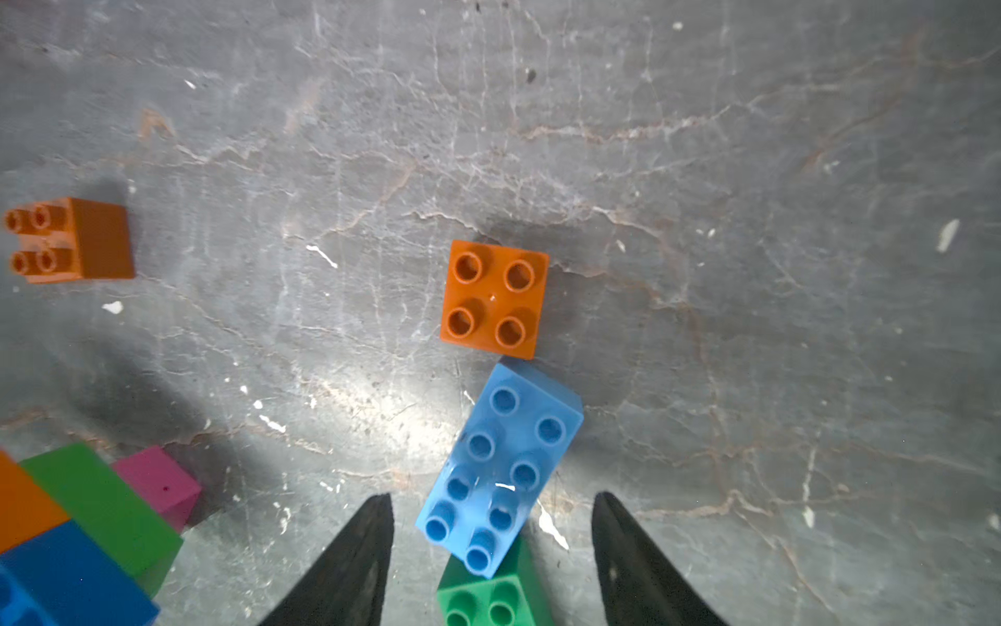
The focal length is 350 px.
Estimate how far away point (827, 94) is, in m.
0.10
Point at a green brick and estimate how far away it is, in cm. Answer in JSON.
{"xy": [104, 505], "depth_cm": 14.0}
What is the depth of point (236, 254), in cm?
15.2
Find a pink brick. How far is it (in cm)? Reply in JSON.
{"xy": [162, 483], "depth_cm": 15.8}
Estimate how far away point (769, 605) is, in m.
0.12
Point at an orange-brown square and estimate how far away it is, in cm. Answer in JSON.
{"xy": [494, 300], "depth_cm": 11.1}
